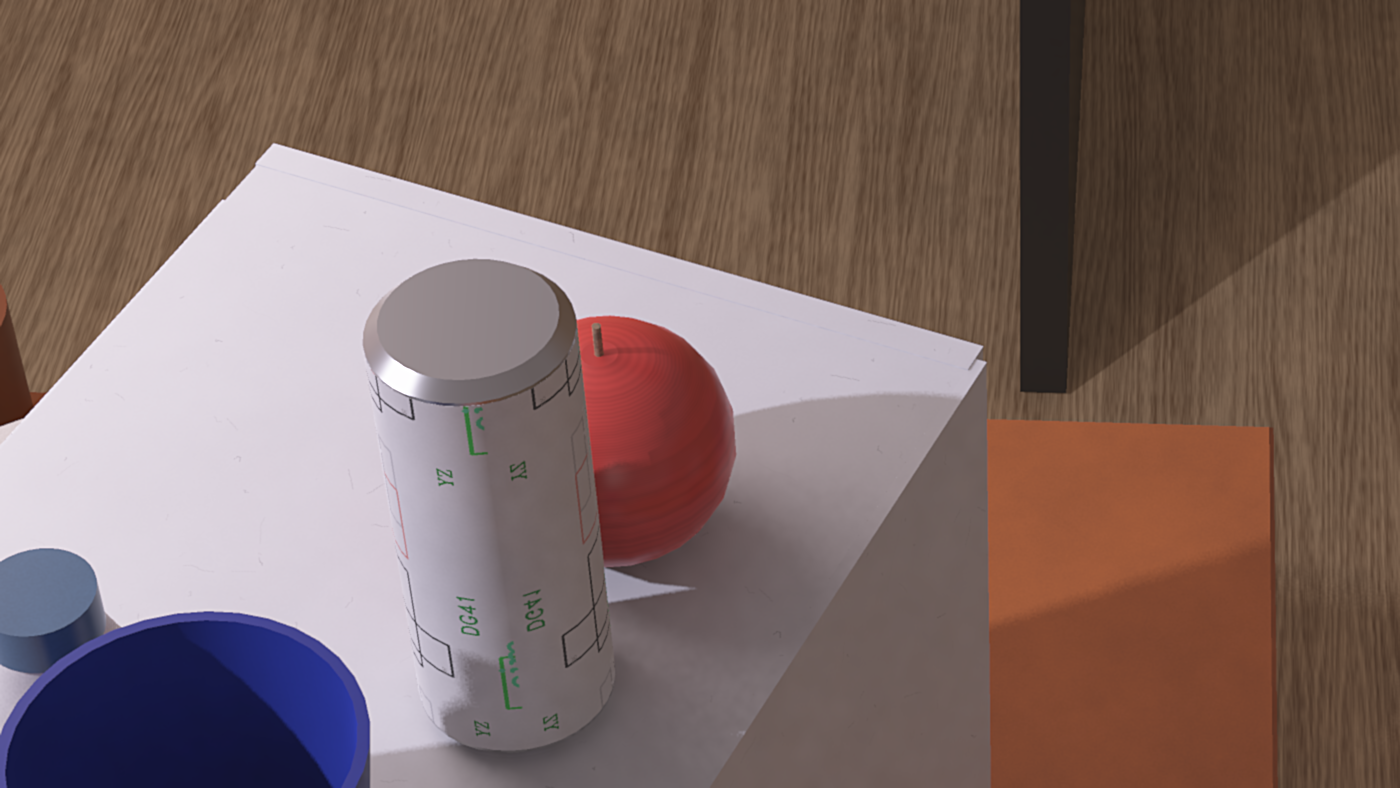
- farthest of the can near (492,502) and pixel (1192,440): Pixel (1192,440)
- pixel (409,186) vs pixel (458,672) nearer: Pixel (458,672)
- Euclidean the can near (492,502)–pixel (458,672): 7cm
- nearer item, pixel (1178,138) vs pixel (369,274): Pixel (369,274)
- pixel (10,338) depth (from camera): 151cm
